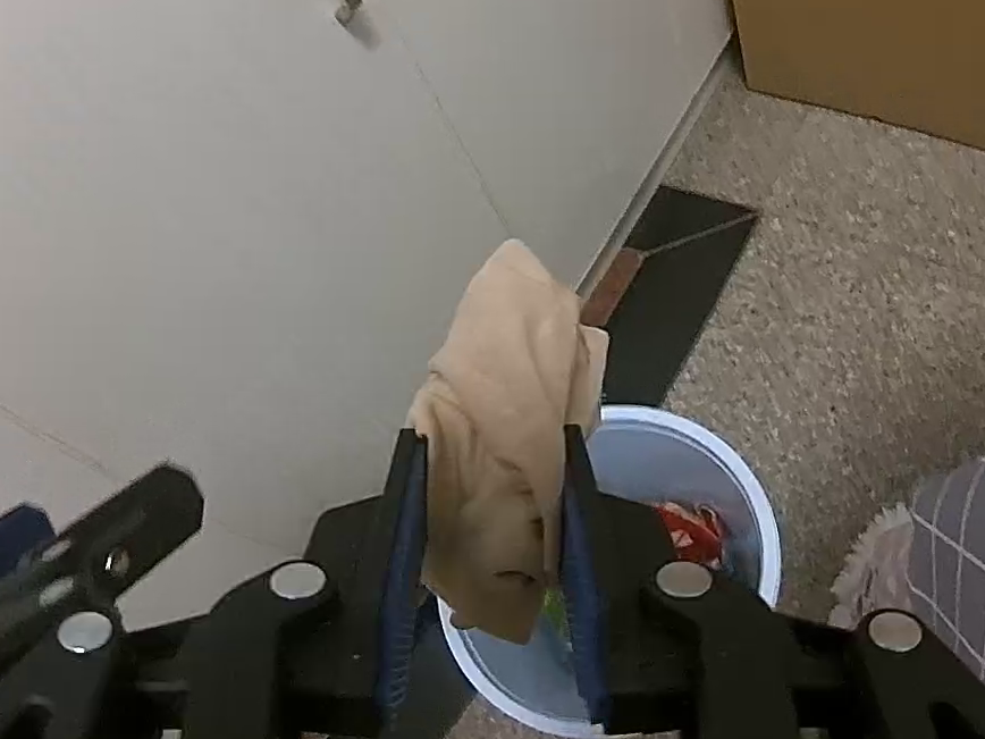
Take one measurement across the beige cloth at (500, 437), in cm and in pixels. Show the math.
True span ≈ 2.7 cm
Endpoints: (410, 413), (563, 454)
Span in pixels = √((563 - 410)² + (454 - 413)²) = 158 px
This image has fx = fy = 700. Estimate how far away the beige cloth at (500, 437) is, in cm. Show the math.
Distance = focal length × true span / span in pixels = 700 × 2.7 / 158 = 12.0 cm
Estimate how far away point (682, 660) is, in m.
0.066
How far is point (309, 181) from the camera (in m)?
0.489
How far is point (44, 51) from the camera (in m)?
0.314
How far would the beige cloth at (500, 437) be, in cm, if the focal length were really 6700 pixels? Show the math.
Distance = focal length × true span / span in pixels = 6700 × 2.7 / 158 = 114.5 cm
